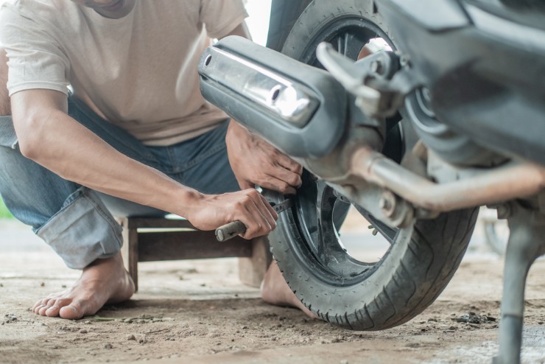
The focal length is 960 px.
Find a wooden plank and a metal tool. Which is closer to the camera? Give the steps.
Wooden plank: at (188, 247), depth: about 257.4 cm
Metal tool: at (241, 228), depth: about 183.9 cm
Depths: 183.9 < 257.4
Answer: metal tool
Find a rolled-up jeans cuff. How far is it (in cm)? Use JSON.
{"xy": [82, 231], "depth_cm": 221.9}
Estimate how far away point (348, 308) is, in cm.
182.4
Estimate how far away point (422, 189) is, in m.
1.485
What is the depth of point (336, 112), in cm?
161.8
